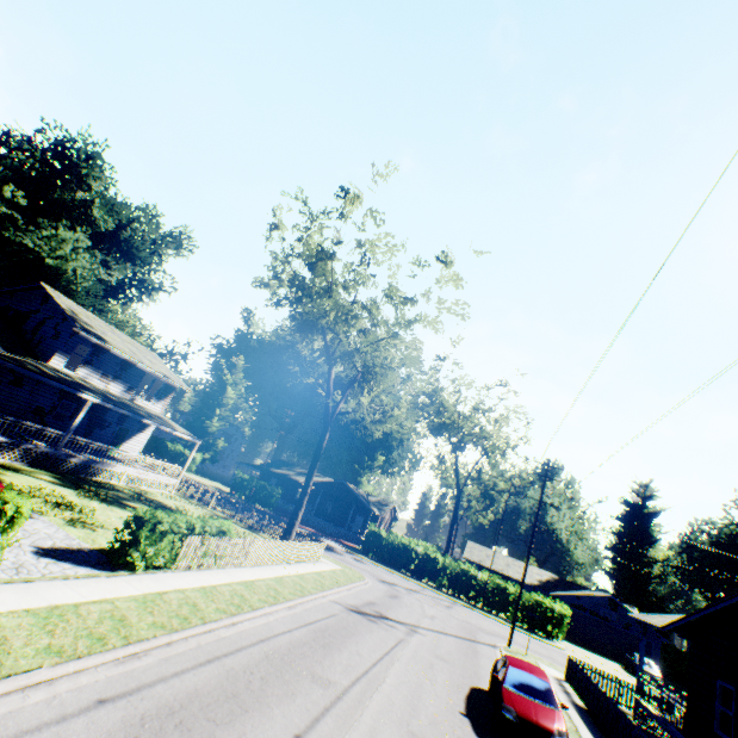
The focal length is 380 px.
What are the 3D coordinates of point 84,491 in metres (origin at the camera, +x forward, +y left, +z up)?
(19.14, 14.47, -6.25)

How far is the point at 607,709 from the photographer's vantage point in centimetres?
1504

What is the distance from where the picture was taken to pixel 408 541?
40.1m

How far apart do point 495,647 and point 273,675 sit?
18325mm

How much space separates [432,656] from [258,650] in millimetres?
9010

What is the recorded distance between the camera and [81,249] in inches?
1319

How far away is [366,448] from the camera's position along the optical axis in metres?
79.5

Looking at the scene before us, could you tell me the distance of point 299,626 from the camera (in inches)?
517

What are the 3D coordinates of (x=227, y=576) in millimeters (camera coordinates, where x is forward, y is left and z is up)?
(14895, 5597, -8177)

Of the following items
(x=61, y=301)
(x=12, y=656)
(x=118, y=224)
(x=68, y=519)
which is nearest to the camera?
(x=12, y=656)

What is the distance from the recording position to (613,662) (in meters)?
36.5

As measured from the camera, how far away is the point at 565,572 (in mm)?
80130

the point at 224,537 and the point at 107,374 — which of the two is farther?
the point at 107,374

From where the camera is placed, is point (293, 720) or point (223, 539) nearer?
point (293, 720)

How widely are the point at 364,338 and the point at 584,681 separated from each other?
69.9 ft

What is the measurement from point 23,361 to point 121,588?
15.9 metres

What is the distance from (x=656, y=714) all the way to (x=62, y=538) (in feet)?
81.0

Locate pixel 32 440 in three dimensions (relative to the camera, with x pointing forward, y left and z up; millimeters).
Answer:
(19721, 17604, -3762)

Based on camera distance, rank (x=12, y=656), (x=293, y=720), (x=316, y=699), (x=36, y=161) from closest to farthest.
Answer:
(x=12, y=656), (x=293, y=720), (x=316, y=699), (x=36, y=161)

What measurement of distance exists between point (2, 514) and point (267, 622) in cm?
806

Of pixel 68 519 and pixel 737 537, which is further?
pixel 737 537

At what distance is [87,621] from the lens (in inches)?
319

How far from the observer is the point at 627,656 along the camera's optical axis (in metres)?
36.0
